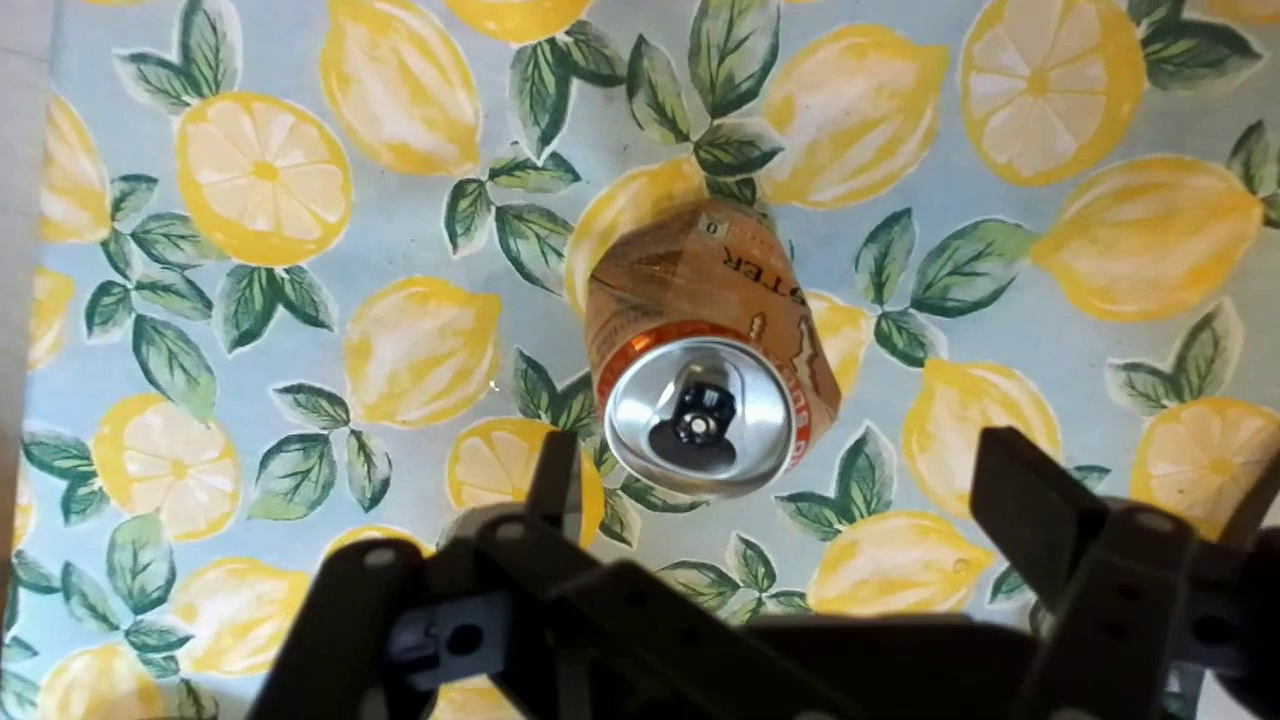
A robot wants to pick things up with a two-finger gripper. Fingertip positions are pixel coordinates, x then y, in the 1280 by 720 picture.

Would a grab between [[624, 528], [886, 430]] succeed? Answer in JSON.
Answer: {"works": false, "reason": "slips"}

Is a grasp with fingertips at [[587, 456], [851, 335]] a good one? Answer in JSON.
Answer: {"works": true}

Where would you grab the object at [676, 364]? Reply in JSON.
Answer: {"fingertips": [[567, 393], [825, 311]]}

